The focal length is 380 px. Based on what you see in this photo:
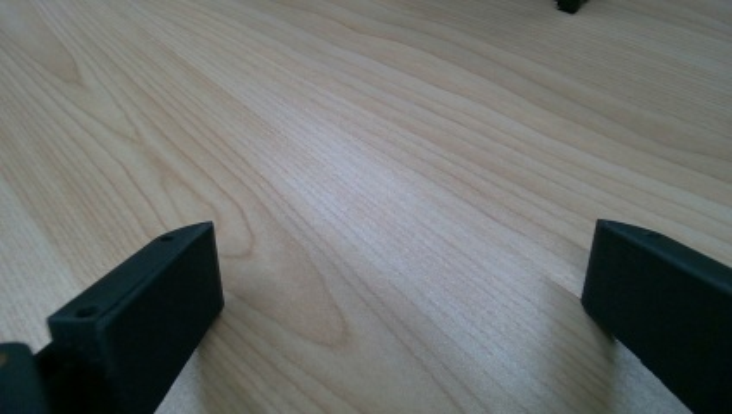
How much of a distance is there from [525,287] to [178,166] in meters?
0.13

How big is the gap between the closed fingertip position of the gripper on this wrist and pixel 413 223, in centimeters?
2.0

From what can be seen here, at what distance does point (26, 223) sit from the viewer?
13.1 cm

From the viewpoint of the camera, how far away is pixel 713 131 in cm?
15.9

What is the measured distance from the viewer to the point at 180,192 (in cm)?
13.9

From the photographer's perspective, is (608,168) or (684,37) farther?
(684,37)

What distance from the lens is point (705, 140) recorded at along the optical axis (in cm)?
15.5

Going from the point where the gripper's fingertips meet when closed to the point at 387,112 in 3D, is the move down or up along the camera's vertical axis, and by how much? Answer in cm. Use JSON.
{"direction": "up", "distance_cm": 4.8}

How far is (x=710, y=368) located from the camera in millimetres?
62

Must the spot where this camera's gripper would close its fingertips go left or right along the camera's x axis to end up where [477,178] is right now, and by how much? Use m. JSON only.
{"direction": "right", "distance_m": 0.034}

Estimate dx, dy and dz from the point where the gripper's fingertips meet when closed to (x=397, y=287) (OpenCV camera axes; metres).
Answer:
(0.001, 0.018, 0.003)

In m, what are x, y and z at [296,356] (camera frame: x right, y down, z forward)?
(-0.019, 0.041, 0.103)

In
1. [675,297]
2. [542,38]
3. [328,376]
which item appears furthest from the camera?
[542,38]

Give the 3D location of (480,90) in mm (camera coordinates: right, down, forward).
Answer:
(54, -55, 176)

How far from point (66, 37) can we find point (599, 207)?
0.911 feet

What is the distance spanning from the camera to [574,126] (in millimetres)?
161

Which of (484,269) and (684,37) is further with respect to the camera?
(684,37)

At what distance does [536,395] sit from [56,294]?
143 mm

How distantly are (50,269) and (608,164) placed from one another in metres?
0.20

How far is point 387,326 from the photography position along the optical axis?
0.356 feet

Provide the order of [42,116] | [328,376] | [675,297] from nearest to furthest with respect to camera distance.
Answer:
1. [675,297]
2. [328,376]
3. [42,116]

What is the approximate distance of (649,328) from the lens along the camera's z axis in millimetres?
74

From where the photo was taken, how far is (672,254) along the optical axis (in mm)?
70

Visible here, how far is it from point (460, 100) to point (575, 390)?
122 mm

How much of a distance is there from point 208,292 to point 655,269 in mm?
91

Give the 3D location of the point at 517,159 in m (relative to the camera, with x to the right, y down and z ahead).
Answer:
(0.060, -0.019, 0.149)
